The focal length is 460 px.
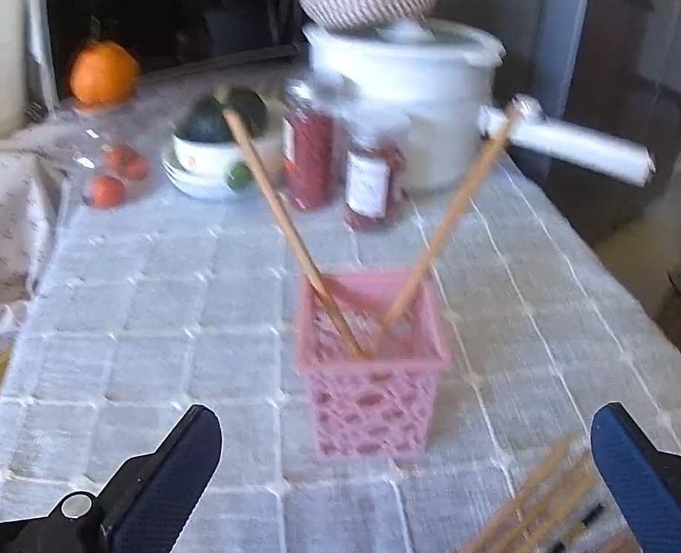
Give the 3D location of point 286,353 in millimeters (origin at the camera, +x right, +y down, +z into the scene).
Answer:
(-43, 61, 356)

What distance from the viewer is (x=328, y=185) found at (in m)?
0.505

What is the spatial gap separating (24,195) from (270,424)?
1.666 ft

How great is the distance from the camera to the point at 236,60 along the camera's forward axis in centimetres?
62.0

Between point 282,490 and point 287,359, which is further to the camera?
point 287,359

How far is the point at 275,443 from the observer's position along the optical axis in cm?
29.4

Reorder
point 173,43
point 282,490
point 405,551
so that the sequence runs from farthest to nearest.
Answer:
point 173,43 → point 282,490 → point 405,551

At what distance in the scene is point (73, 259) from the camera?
447 mm

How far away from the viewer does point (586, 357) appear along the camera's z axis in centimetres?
34.2

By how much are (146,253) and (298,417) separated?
258 millimetres

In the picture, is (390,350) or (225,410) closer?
(390,350)

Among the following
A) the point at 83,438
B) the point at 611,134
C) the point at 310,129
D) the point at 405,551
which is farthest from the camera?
the point at 611,134

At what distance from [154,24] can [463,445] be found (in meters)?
0.618

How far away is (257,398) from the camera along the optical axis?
1.062 ft

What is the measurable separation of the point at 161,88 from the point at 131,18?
12.0 centimetres

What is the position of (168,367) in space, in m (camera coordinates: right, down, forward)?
(-0.140, 0.072, 0.343)

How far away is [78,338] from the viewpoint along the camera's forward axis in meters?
0.363

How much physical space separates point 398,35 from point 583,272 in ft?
1.125

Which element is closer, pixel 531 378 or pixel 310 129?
pixel 531 378

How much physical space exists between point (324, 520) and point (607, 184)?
0.891m

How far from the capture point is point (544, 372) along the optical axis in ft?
1.096

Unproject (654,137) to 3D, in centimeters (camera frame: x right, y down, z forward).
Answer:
(74.5, -34.7, 87.1)

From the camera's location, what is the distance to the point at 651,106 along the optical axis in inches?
30.55
